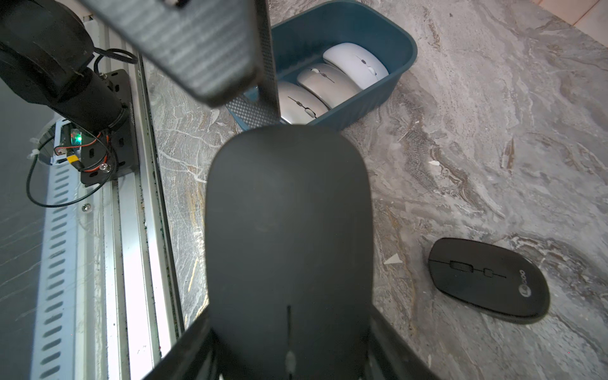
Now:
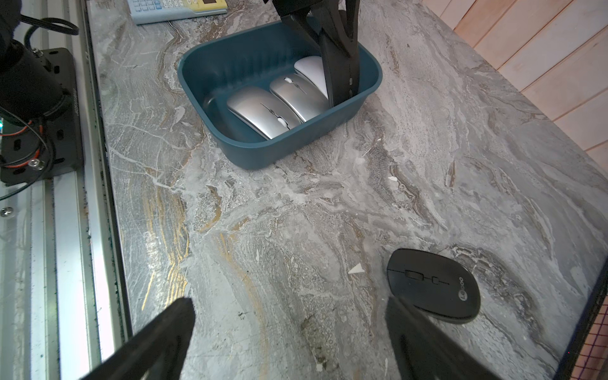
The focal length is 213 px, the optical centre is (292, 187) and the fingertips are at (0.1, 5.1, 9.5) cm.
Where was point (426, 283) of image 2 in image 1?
[476, 275]
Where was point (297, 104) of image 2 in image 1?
[325, 94]
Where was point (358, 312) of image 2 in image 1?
[396, 304]
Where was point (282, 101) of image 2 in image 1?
[309, 92]
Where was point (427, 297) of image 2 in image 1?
[479, 291]
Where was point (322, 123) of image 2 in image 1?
[351, 108]
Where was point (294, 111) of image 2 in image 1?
[321, 101]
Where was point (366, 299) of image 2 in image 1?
[405, 291]
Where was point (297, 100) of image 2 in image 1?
[325, 89]
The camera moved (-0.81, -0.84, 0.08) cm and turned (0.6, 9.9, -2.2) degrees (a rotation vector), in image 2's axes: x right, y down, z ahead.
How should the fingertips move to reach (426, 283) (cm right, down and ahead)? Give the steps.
Same point in image 1: (476, 275)
Lens distortion: small, but non-square pixels can throw off triangulation
Depth by eye ≈ 21.6 cm
Right of the camera ≈ 13.7 cm
Down from the camera ≈ 9.1 cm
From the fingertips = (right, down, depth) − fingertips = (13.7, 9.1, 21.6) − (0.1, 5.1, 9.5) = (13.6, 4.0, 12.1) cm
Would the fingertips close on that exact spot? no
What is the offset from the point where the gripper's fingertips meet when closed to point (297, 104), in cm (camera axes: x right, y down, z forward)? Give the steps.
Same point in image 1: (325, 94)
Lens distortion: small
Without the rotation = (325, 94) rotated by (-0.6, -9.9, 2.2) degrees = (291, 98)
Disparity in x = 291 − 297 = -6 px, too small to triangulate
Depth by eye ≈ 29.8 cm
Right of the camera ≈ 0.8 cm
Down from the camera ≈ -10.7 cm
From the fingertips = (right, down, depth) − fingertips = (0.8, -10.7, 29.8) − (0.1, 5.1, 9.5) = (0.7, -15.8, 20.3) cm
Would the fingertips close on that exact spot? no
